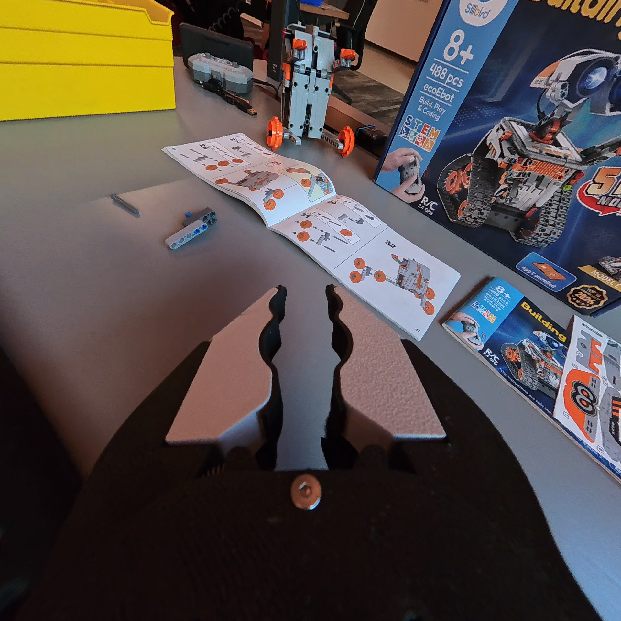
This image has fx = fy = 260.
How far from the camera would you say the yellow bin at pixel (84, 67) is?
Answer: 29 cm
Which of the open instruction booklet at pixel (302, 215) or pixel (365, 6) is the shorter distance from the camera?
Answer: the open instruction booklet at pixel (302, 215)
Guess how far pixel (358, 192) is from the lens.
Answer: 36 cm
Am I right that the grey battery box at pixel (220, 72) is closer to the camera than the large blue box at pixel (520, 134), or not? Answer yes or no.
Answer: no
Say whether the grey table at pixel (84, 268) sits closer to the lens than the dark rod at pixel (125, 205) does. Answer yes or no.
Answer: yes
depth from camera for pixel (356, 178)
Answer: 39 cm
